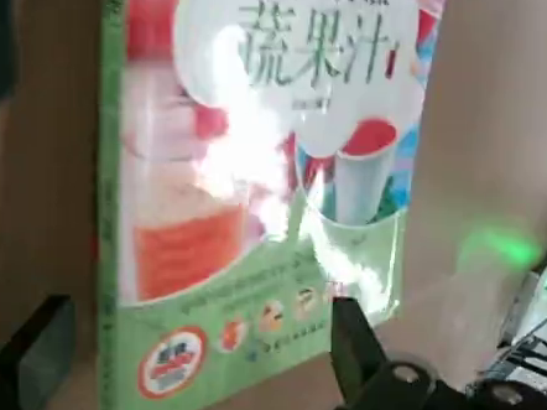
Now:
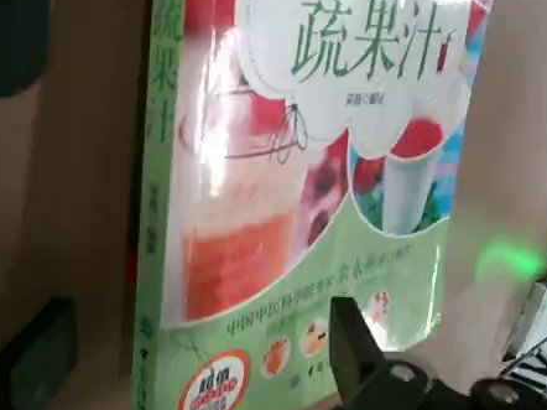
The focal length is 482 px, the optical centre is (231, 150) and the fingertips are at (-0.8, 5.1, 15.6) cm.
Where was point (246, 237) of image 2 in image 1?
[195, 228]
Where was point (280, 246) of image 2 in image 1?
[231, 235]
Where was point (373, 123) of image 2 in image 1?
[320, 125]
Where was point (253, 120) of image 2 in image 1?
[195, 128]
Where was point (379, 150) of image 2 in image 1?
[328, 149]
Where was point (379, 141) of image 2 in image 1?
[327, 142]
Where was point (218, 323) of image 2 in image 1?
[172, 303]
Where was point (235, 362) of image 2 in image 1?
[191, 337]
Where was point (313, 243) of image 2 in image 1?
[265, 233]
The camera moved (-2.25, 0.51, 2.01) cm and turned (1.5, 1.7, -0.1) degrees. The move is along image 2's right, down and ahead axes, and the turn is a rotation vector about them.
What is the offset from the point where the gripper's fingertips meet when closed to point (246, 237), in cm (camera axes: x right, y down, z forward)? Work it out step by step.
In image 1: (195, 228)
Lens distortion: small
Without the rotation = (195, 228) rotated by (-1.5, -1.7, 0.1) degrees = (180, 241)
Disparity in x = 180 - 246 = -66 px
Pixels from centre = 180 - 231 = -51 px
Depth = (focal length * move right - pixels from centre * move ahead) / disparity = (482 * (-2.25) - (-51) * 2.01) / (-66) = (-1084.5 - (-102.51)) / (-66) = -981.99 / (-66) = 14.9 cm
Right of the camera = (x - centre x) * depth / focal length = (246 - 231) * 14.9 / 482 = 0.5 cm
Down from the camera = (y - centre y) * depth / focal length = (237 - 150) * 14.9 / 482 = 2.7 cm
From the fingertips = (right, down, depth) - fingertips = (0.5, 2.7, 14.9) - (-0.8, 5.1, 15.6) = (1.3, -2.4, -0.7) cm
Between the fingers? no
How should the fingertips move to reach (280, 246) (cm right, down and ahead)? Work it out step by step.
In image 1: (231, 235)
Lens distortion: small
Without the rotation = (231, 235) rotated by (-1.5, -1.7, 0.1) degrees = (216, 248)
Disparity in x = 216 - 280 = -64 px
Pixels from centre = 216 - 231 = -15 px
Depth = (focal length * move right - pixels from centre * move ahead) / disparity = (482 * (-2.25) - (-15) * 2.01) / (-64) = (-1084.5 - (-30.15)) / (-64) = -1054.35 / (-64) = 16.5 cm
Right of the camera = (x - centre x) * depth / focal length = (280 - 231) * 16.5 / 482 = 1.7 cm
Down from the camera = (y - centre y) * depth / focal length = (246 - 150) * 16.5 / 482 = 3.3 cm
From the fingertips = (right, down, depth) - fingertips = (1.7, 3.3, 16.5) - (-0.8, 5.1, 15.6) = (2.5, -1.8, 0.9) cm
Between the fingers? maybe
